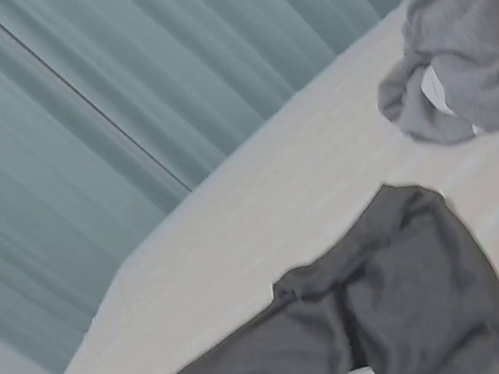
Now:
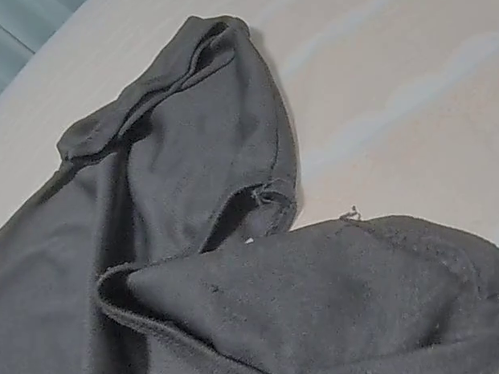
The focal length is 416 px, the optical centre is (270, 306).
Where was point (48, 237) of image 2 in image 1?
[267, 358]
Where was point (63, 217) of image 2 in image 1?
[281, 342]
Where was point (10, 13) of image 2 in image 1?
[164, 156]
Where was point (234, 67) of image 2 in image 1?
[435, 229]
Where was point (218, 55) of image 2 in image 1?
[418, 218]
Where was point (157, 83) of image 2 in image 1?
[367, 239]
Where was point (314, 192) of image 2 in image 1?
out of view
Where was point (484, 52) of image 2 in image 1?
out of view
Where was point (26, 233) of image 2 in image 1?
[237, 354]
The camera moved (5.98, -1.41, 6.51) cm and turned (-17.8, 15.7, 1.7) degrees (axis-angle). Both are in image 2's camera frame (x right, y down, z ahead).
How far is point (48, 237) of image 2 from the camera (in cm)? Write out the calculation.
Same point in image 1: (267, 358)
Lens distortion: too large to triangulate
Estimated depth ≈ 28.0 cm
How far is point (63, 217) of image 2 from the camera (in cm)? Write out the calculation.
Same point in image 1: (281, 342)
Lens distortion: too large to triangulate
Estimated depth ≈ 27.8 cm
